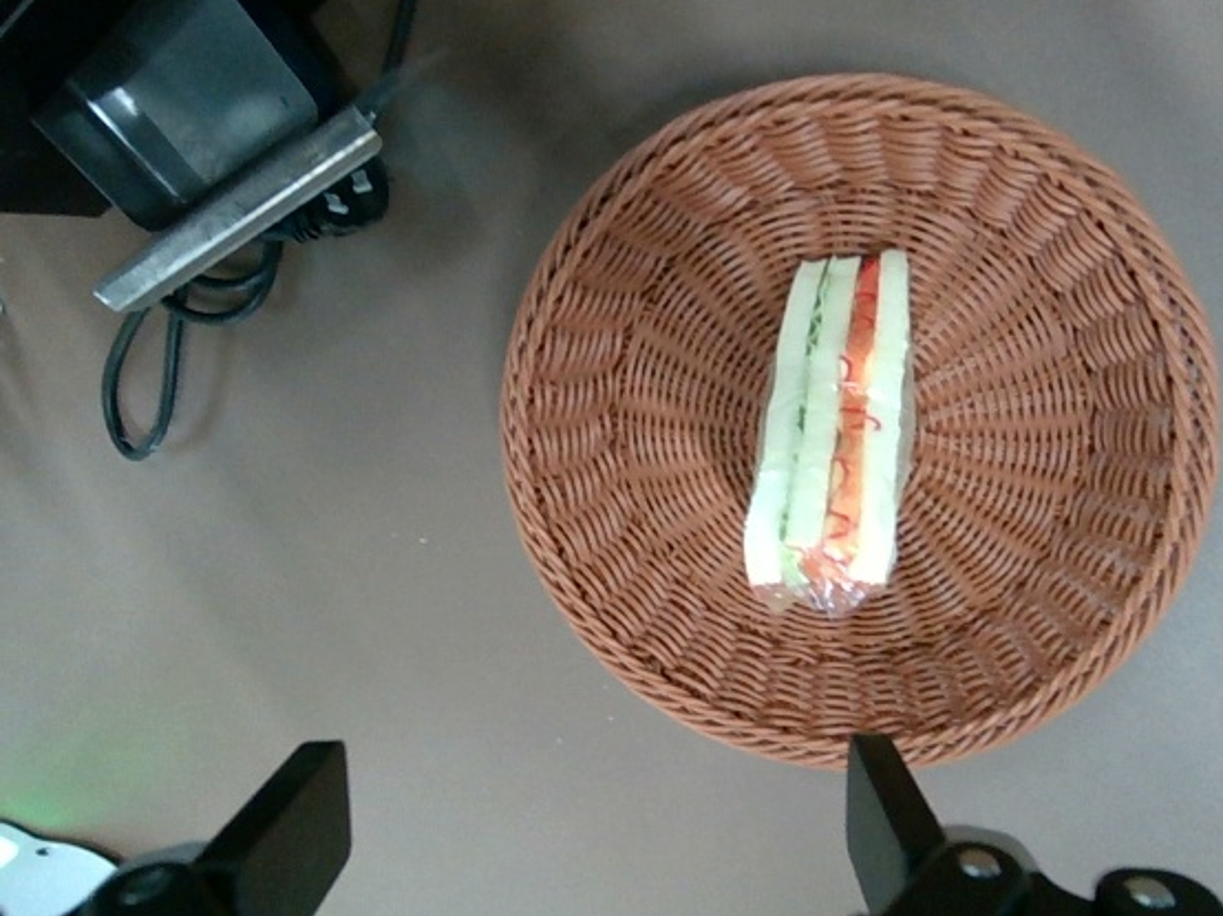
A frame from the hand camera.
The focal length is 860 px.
I need the width of the sandwich. Report lengths in centimetres. Just the number.
Answer: 5.4
How far is the basket from me, looking through this camera in centimetres? Just the number.
Answer: 36.4
